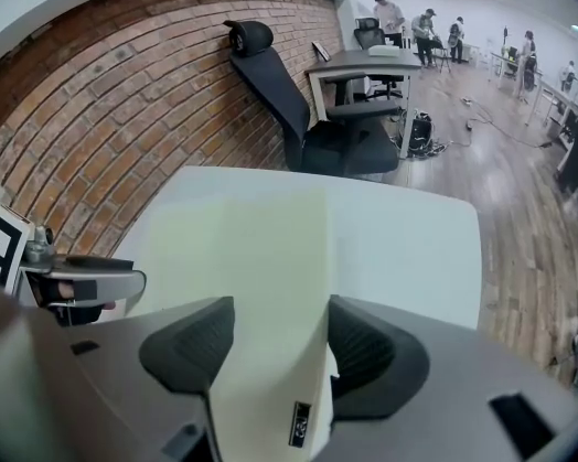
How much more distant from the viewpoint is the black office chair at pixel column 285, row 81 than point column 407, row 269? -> The gap is 45.5 centimetres.
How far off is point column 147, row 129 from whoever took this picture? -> Depth: 38.1 centimetres.
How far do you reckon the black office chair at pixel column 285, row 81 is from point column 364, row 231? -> 86.6 centimetres
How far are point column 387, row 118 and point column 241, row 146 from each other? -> It's about 190.3 centimetres.
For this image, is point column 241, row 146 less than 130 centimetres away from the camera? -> yes
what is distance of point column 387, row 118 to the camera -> About 160.5 centimetres.
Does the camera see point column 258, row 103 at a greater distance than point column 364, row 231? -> yes
